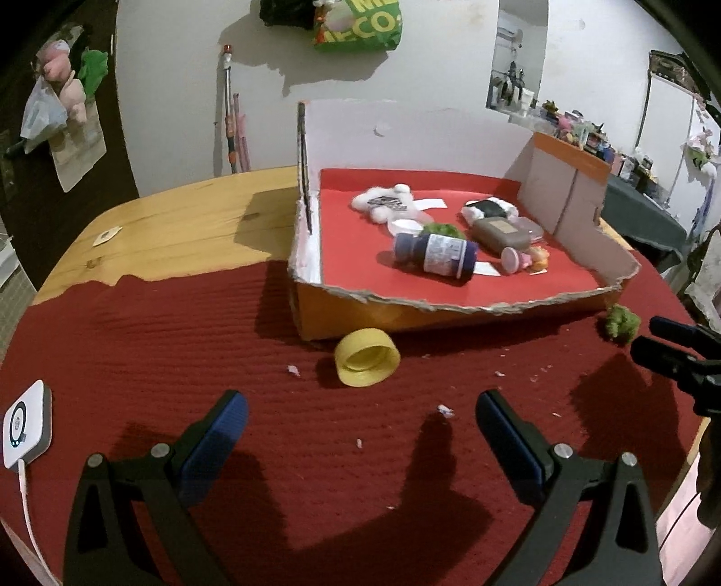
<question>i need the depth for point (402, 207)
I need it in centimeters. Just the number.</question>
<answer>23.4</answer>
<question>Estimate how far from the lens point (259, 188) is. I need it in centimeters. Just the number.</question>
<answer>31.7</answer>
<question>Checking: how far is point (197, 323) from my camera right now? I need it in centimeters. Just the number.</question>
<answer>15.9</answer>
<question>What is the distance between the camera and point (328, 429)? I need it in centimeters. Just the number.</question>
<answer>12.1</answer>
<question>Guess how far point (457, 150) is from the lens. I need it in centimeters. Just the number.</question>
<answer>26.3</answer>
